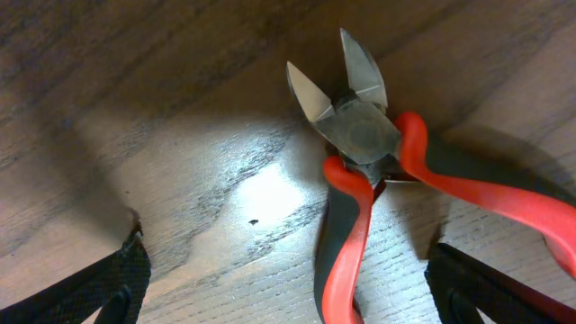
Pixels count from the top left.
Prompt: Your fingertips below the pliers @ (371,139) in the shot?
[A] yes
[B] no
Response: [A]

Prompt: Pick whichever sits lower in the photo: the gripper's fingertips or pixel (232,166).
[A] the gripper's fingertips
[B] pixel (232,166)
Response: [A]

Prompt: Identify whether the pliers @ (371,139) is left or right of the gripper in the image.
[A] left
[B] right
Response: [B]

